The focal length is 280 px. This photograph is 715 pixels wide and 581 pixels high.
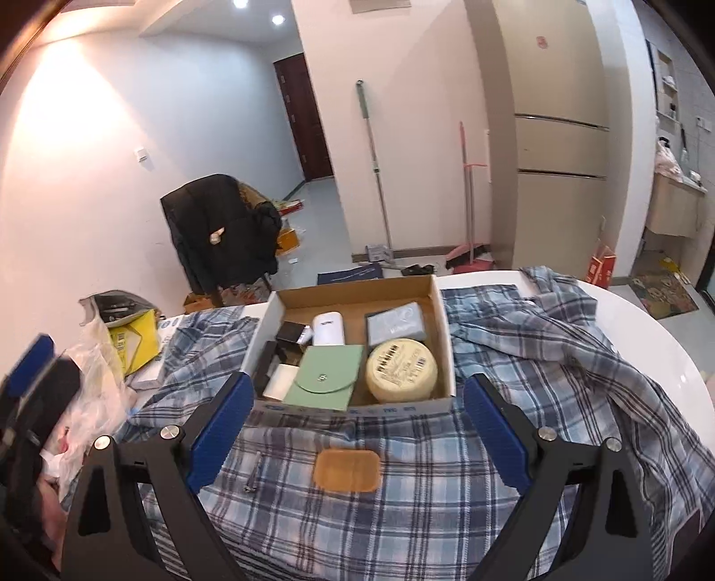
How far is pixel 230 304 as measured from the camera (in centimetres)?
182.4

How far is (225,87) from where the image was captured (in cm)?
207.9

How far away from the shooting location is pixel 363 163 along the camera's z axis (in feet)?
4.851

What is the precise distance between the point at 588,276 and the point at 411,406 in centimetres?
156.4

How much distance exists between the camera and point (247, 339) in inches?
14.89

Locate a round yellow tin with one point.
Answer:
(401,369)

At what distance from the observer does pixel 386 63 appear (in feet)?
3.518

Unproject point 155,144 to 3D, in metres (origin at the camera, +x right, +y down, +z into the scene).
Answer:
(-1.506, -1.156, 1.396)

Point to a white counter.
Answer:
(647, 339)

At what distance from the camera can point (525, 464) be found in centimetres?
5.5

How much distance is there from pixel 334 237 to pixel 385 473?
2.222m

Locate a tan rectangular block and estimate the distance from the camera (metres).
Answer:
[346,470], 0.218 metres

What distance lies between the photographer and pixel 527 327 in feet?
0.938

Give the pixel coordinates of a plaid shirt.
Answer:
(558, 357)

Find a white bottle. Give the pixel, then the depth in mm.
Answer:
[327,330], 363 mm

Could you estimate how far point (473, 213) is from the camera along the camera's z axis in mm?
1346

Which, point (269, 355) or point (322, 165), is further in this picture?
point (322, 165)

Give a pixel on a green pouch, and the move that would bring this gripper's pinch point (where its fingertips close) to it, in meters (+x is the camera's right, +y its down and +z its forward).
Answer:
[323,378], offset (-0.036, 0.048, 0.152)

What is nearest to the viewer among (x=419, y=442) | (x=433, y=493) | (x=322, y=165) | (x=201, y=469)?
(x=201, y=469)

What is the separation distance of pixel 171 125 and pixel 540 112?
8.081 feet

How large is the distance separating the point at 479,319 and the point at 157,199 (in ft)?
7.017

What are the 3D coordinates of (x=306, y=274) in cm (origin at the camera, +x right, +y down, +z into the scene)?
(-35.6, -17.5, 195.2)
